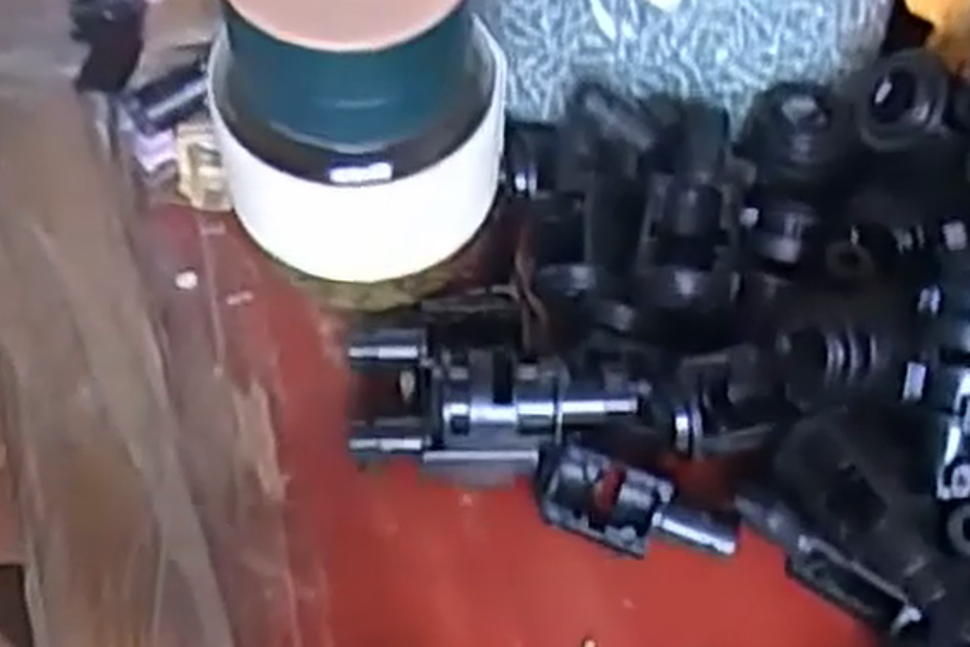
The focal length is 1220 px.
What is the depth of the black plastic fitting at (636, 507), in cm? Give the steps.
Edges: (533, 474), (736, 552)
True span ≈ 5.8 cm
Span in pixels = √((736 − 533)² + (552 − 474)²) = 217 px
Distance = focal length × true span ÷ span in pixels = 1220 × 5.8 ÷ 217 = 32.6 cm
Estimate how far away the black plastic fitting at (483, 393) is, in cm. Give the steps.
Edges: (351, 388), (644, 421)
True span ≈ 7.9 cm
Span in pixels = √((644 − 351)² + (421 − 388)²) = 295 px
Distance = focal length × true span ÷ span in pixels = 1220 × 7.9 ÷ 295 = 32.7 cm
